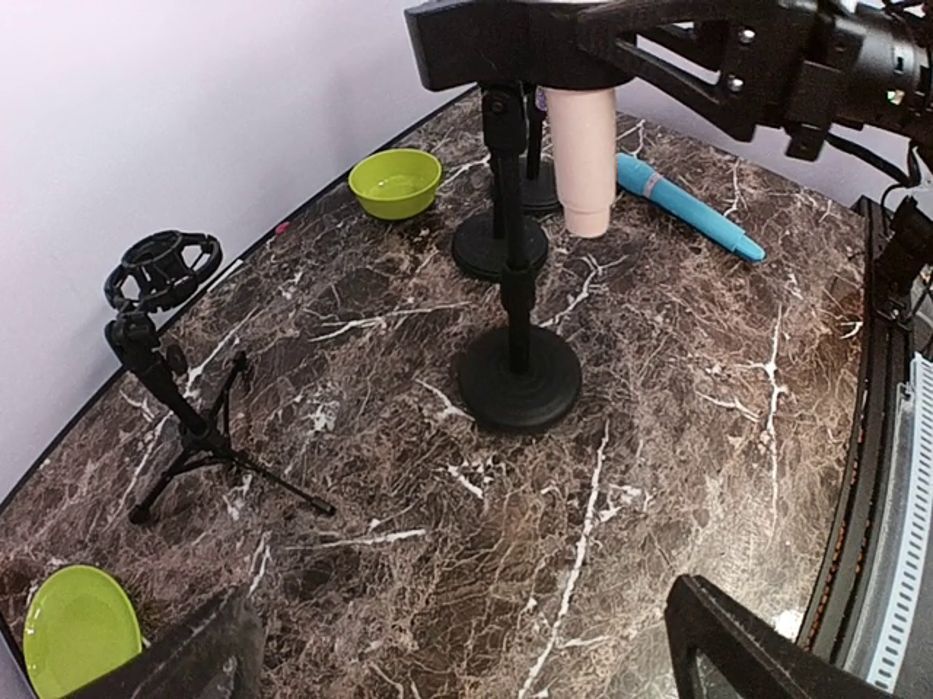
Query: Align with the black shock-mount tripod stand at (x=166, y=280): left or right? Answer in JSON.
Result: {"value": "left"}
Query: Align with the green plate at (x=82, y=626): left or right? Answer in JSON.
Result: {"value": "left"}
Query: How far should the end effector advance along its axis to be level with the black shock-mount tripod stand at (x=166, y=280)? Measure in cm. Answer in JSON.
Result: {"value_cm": 24.2}
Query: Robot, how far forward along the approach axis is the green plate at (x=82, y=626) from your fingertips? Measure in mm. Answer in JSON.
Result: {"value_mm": 123}
